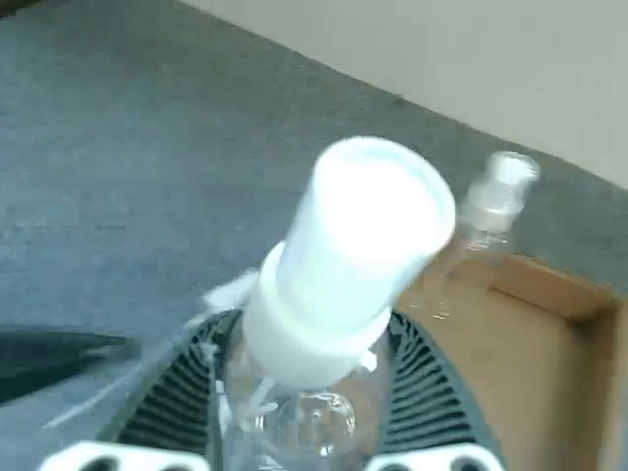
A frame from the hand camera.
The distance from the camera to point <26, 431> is 26 cm.
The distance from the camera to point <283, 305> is 9 cm.
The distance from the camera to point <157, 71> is 48 cm.
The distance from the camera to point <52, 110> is 43 cm.
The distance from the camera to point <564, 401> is 28 cm.
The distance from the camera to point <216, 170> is 39 cm.
